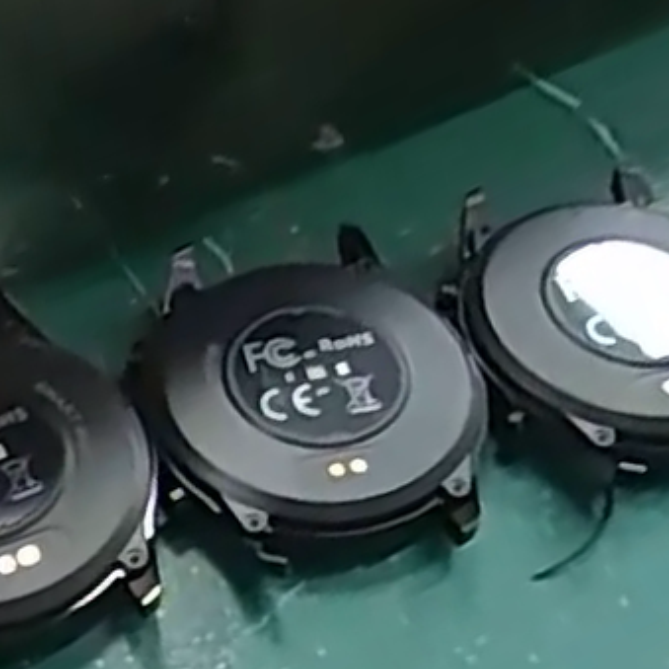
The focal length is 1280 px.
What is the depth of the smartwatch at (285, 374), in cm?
17.2
